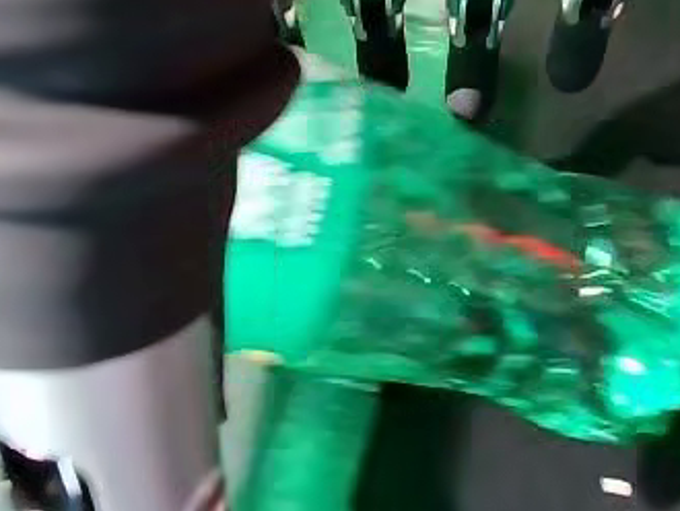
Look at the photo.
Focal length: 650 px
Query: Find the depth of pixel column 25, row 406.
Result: The depth is 6.2 cm.
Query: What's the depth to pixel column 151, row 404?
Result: I'd say 6.5 cm.
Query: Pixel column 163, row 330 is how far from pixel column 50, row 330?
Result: I'd say 0.9 cm.
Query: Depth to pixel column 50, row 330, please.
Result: Somewhere near 5.7 cm.
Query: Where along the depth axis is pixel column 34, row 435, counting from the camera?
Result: Around 6.4 cm.
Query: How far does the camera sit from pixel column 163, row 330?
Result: Depth: 6.1 cm.
